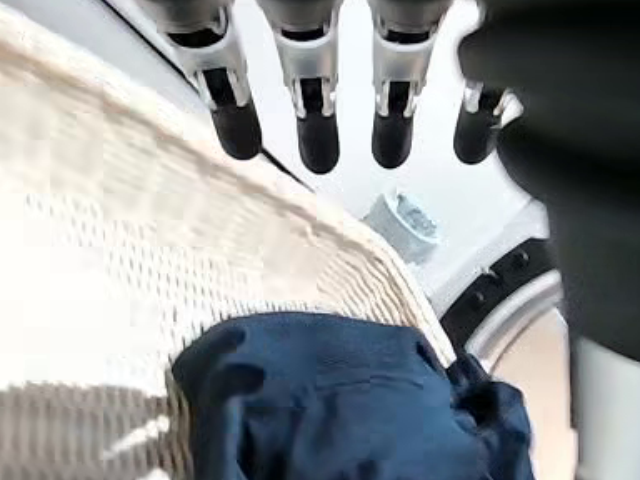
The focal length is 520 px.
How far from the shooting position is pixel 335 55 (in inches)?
6.22

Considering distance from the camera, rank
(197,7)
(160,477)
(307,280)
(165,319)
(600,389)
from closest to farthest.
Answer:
(600,389), (197,7), (160,477), (165,319), (307,280)

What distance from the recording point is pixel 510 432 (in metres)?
0.260

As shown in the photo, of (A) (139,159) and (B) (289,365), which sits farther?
(A) (139,159)

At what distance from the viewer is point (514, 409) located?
26.7 centimetres

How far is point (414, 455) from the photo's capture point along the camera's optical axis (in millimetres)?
203

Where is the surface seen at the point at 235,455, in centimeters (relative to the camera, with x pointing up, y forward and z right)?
(-7.9, 18.4, -3.1)

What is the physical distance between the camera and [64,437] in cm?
19.9

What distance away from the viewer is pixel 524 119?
0.063 metres

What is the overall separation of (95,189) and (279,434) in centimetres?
17.2

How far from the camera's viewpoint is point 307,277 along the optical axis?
1.198 feet

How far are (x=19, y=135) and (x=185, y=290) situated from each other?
0.364ft

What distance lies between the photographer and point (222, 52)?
0.138 metres

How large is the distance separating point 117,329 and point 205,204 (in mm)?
92

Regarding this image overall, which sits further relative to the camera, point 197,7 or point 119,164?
point 119,164

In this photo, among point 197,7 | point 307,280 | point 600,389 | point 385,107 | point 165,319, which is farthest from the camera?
point 307,280

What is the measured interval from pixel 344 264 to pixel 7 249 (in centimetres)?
20.5

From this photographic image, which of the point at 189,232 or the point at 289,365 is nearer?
the point at 289,365

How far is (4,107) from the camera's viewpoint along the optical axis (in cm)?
25.4

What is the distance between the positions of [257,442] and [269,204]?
164 millimetres

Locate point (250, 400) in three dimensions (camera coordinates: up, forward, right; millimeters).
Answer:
(-63, 197, -27)

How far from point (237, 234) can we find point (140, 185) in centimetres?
6.4

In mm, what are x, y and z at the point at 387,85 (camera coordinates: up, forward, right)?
(45, 161, 20)
